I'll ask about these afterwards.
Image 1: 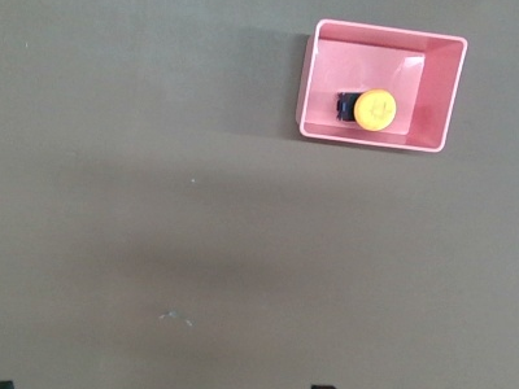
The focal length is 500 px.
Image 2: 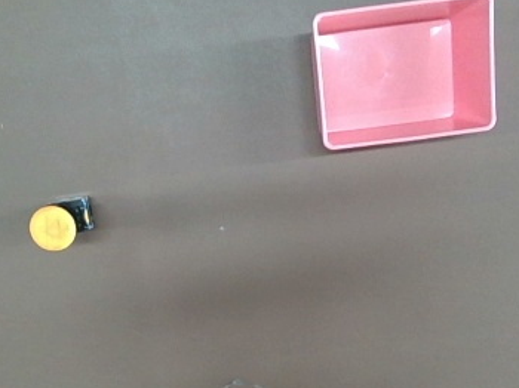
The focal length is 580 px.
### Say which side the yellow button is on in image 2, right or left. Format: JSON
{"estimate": "left"}

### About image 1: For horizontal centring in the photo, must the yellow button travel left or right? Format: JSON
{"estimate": "left"}

